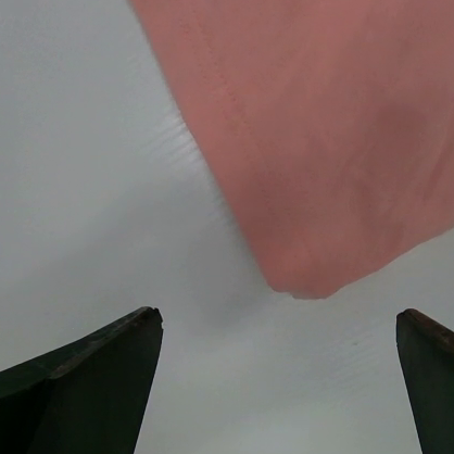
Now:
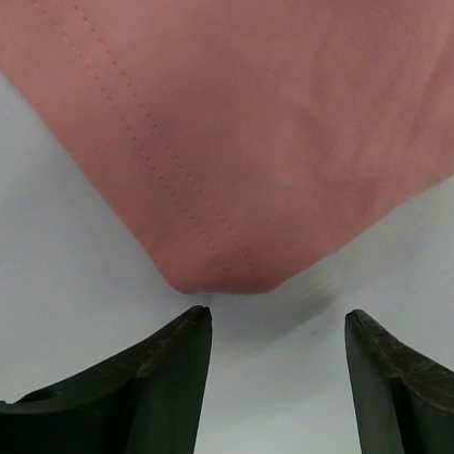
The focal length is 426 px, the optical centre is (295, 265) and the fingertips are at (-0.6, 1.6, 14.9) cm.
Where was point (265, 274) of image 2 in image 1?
[327, 284]
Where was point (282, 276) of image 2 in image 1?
[338, 287]
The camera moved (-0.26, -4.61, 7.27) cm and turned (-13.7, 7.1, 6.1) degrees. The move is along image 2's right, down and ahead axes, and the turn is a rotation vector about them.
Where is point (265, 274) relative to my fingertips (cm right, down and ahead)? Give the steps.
In image 1: (327, 284)
Lens distortion: small
Corrected for the turn = (327, 284) rotated by (13.7, -7.1, -6.1) degrees = (270, 180)
Parallax in y = 180 - 274 = -94 px
Pixels from centre = 180 - 265 = -85 px
Depth = (focal length * move down - pixels from centre * move ahead) / parallax = (426 * (-4.61) - (-85) * 7.27) / (-94) = (-1963.86 - (-617.95)) / (-94) = -1345.91 / (-94) = 14.3 cm
Right of the camera = (x - centre x) * depth / focal length = (265 - 295) * 14.3 / 426 = -1.0 cm
Down from the camera = (y - centre y) * depth / focal length = (274 - 265) * 14.3 / 426 = 0.3 cm
From the fingertips = (right, down, depth) - fingertips = (-1.0, 0.3, 14.3) - (-0.6, 1.6, 14.9) = (-0.4, -1.3, -0.6) cm
Would the fingertips close on that exact spot? maybe
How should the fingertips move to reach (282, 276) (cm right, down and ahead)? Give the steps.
In image 1: (338, 287)
Lens distortion: small
Corrected for the turn = (338, 287) rotated by (13.7, -7.1, -6.1) degrees = (282, 182)
Parallax in y = 182 - 276 = -94 px
Pixels from centre = 182 - 265 = -83 px
Depth = (focal length * move down - pixels from centre * move ahead) / parallax = (426 * (-4.61) - (-83) * 7.27) / (-94) = (-1963.86 - (-603.41)) / (-94) = -1360.45 / (-94) = 14.5 cm
Right of the camera = (x - centre x) * depth / focal length = (282 - 295) * 14.5 / 426 = -0.4 cm
Down from the camera = (y - centre y) * depth / focal length = (276 - 265) * 14.5 / 426 = 0.4 cm
From the fingertips = (right, down, depth) - fingertips = (-0.4, 0.4, 14.5) - (-0.6, 1.6, 14.9) = (0.2, -1.2, -0.4) cm
Would the fingertips close on that exact spot? maybe
